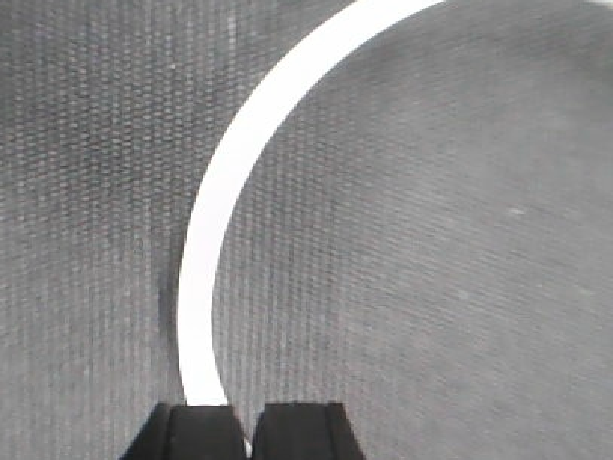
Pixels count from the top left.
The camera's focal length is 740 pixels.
[request] dist the spot at (585, 395) to the spot at (454, 195)?
a. 1.3 inches
b. 2.5 inches
[reply] b.
[request] Nearer to camera: the spot at (262, 67), or the spot at (505, 409)?
a. the spot at (505, 409)
b. the spot at (262, 67)
[reply] b.
[request] What is the depth value of the spot at (454, 195)?
a. 13.9 inches
b. 7.3 inches
[reply] b.
[request] In the actual world, the spot at (262, 67) is how far from the spot at (283, 124)?
a. 1.1 inches
b. 2.3 inches
c. 0.6 inches
[reply] c.
[request] Give the depth of the spot at (570, 193) relative to the camera.
a. 2.4 inches
b. 7.5 inches
c. 5.1 inches
d. 3.5 inches
[reply] b.
